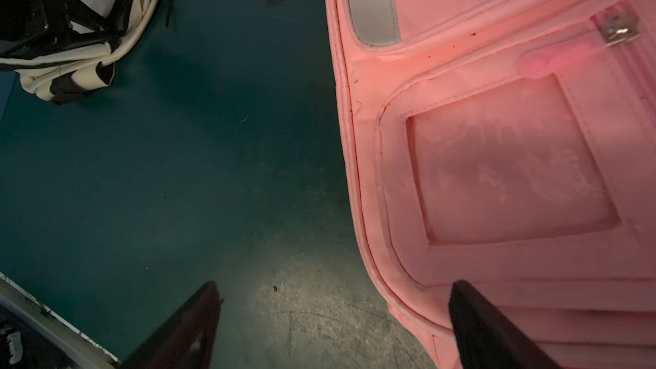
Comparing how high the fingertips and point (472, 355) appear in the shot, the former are higher.
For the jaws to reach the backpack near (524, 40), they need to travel 10 centimetres to the right, 7 centimetres up and 8 centimetres forward.
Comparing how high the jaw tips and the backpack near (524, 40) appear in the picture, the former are lower.
